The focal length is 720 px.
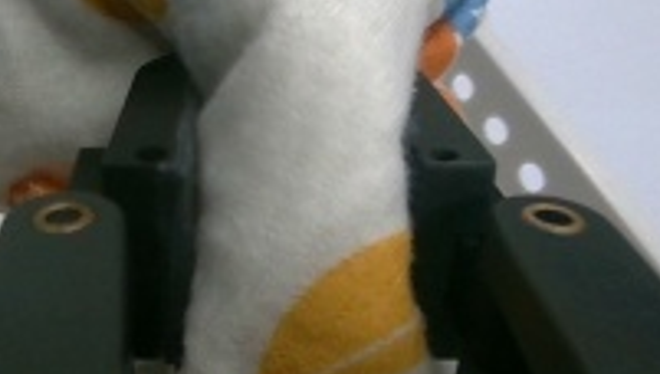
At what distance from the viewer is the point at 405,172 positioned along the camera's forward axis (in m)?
0.088

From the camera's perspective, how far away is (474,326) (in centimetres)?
8.9

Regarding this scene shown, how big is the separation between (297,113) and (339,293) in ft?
0.070

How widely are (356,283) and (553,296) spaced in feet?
0.069

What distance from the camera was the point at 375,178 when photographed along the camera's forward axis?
0.084m

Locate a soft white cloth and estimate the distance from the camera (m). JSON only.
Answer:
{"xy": [247, 116], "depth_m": 0.085}

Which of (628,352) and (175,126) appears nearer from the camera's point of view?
(628,352)

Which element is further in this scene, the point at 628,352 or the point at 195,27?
the point at 195,27

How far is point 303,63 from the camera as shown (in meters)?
0.083

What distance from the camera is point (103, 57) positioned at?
4.09 inches

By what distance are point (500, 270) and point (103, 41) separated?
2.51 inches

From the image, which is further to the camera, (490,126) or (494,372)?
(490,126)

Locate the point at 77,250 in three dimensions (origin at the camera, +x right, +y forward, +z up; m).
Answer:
(-0.026, 0.069, -0.007)

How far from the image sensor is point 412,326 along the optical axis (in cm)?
8.7

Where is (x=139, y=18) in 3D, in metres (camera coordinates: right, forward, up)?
(-0.028, 0.100, 0.025)

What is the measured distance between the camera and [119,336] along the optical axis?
0.198ft

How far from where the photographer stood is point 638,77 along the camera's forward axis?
0.331 m

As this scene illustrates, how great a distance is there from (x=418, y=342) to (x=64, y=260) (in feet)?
0.142
